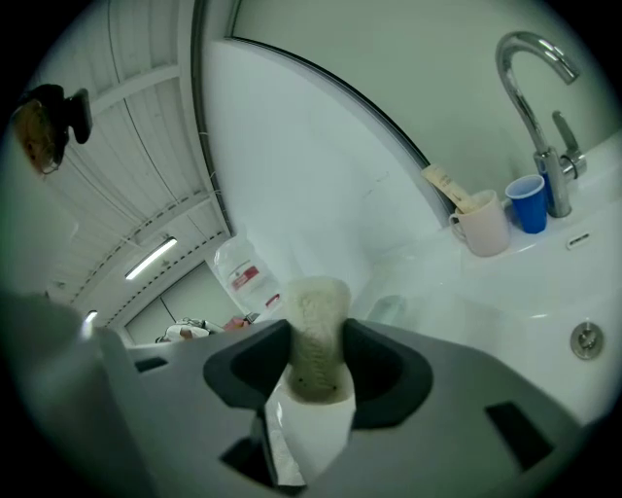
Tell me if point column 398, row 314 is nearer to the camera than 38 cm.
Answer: Yes
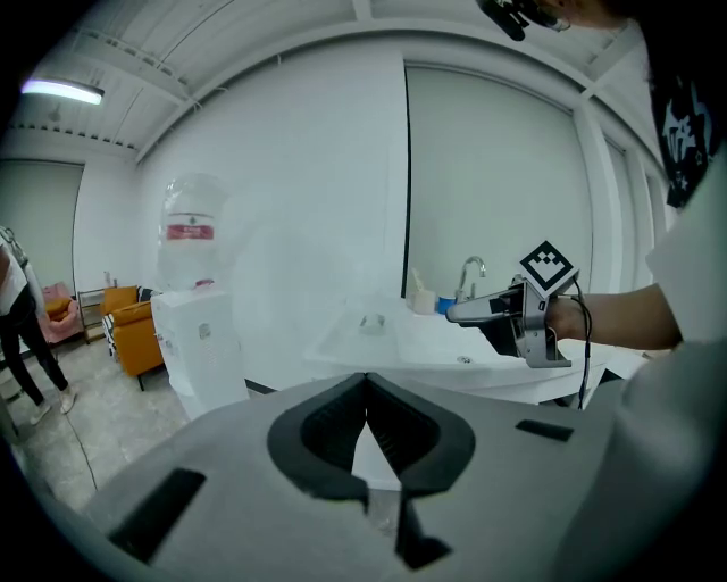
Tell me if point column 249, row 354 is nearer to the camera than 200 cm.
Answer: Yes
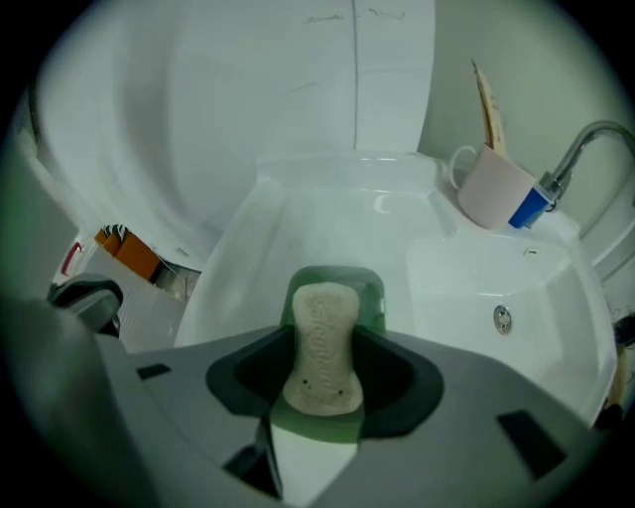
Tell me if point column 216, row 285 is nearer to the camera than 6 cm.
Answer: No
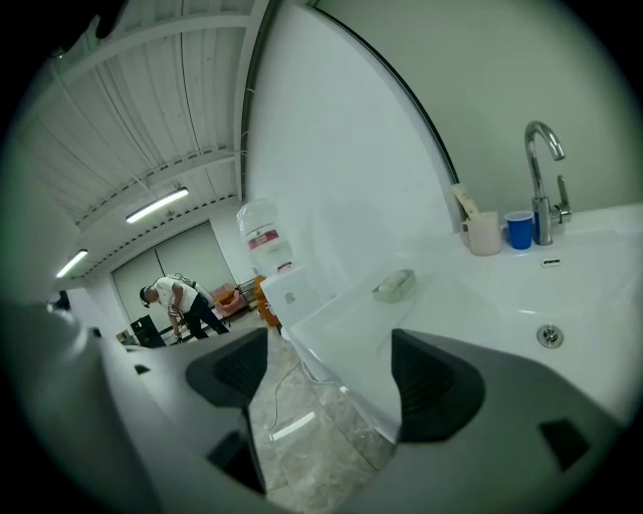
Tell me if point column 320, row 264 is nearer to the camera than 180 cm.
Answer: Yes
